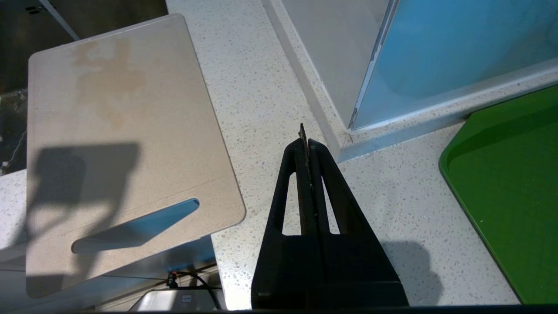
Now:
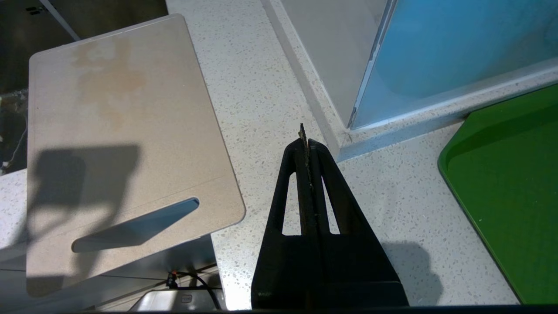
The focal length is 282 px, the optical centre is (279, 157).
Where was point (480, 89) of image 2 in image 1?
[481, 89]
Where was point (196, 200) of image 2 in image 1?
[196, 201]
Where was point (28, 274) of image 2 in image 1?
[27, 274]
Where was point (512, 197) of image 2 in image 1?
[513, 198]
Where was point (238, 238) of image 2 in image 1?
[238, 239]
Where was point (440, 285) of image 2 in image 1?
[441, 287]
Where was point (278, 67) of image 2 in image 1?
[278, 67]
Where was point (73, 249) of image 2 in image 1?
[73, 250]
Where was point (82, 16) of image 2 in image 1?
[82, 15]
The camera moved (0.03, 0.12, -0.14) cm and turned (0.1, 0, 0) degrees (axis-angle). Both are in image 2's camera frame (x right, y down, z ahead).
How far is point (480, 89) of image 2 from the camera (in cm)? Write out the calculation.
Same point in image 1: (481, 89)
Lens distortion: small
With the camera's turn undone = (481, 89) rotated by (-0.1, 0, 0) degrees = (481, 90)
Shift in x = 481 - 480 = 1 px, too small to triangulate
Estimated depth ≈ 33.4 cm
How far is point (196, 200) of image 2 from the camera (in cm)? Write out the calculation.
Same point in image 1: (196, 201)
Lens distortion: small
With the camera's turn undone = (196, 201) rotated by (-0.1, 0, 0) degrees = (196, 202)
Shift in y = 202 - 200 = 2 px, too small to triangulate
Estimated depth ≈ 34.6 cm
